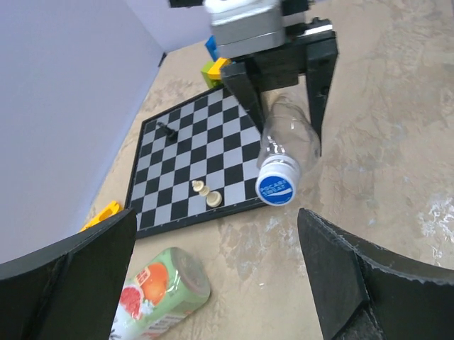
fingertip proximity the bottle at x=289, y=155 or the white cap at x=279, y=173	The white cap.
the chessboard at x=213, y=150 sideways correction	Left: 22 mm.
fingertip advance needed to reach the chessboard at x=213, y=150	289 mm.
